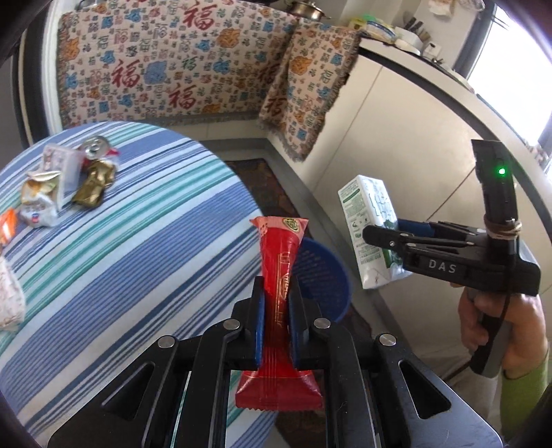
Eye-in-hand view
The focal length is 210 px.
For this image, determine the depth of the red wrapper at x=279, y=276.
A: 19.5 centimeters B: 10.8 centimeters
-> B
For this image, determine the depth of the spot at x=353, y=172.
A: 20.7 centimeters B: 36.8 centimeters C: 65.5 centimeters
-> C
For this image, determine the depth of the striped table at x=138, y=241.
A: 19.2 centimeters B: 9.5 centimeters
-> A
For this image, determine the depth of the spot at x=172, y=150.
A: 14.6 centimeters B: 28.2 centimeters C: 7.6 centimeters D: 3.9 centimeters
-> B
For this image, determine the depth of the spot at x=128, y=298.
A: 9.9 centimeters B: 15.6 centimeters
-> B
For this image, determine the depth of the spot at x=207, y=167.
A: 28.7 centimeters B: 53.2 centimeters C: 98.7 centimeters
-> A
